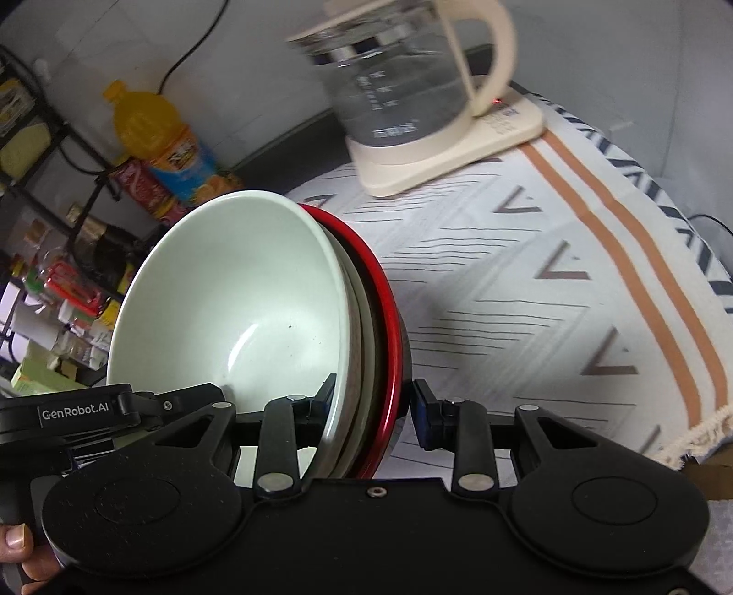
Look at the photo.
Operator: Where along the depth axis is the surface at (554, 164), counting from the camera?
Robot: Approximately 277 millimetres
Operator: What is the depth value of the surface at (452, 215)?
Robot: Approximately 295 millimetres
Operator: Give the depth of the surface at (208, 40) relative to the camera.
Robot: Approximately 293 millimetres
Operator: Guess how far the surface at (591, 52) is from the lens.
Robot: Approximately 376 millimetres
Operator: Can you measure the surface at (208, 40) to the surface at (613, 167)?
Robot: Approximately 480 millimetres
